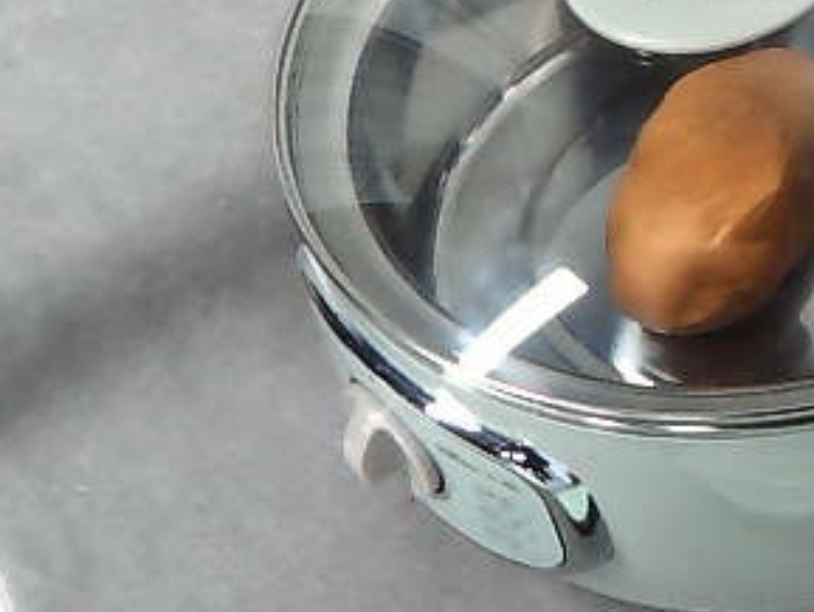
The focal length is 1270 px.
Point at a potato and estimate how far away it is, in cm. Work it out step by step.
Pixel: (725, 187)
Endpoints: (643, 130), (811, 258)
Size in pixels = √((811 - 643)² + (258 - 130)²) = 211 px
True size ≈ 6.3 cm
Depth = focal length × true size / size in pixels = 1270 × 6.3 / 211 = 37.9 cm
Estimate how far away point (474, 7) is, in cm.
42.4
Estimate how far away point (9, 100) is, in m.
0.612
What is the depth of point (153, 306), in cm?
52.3
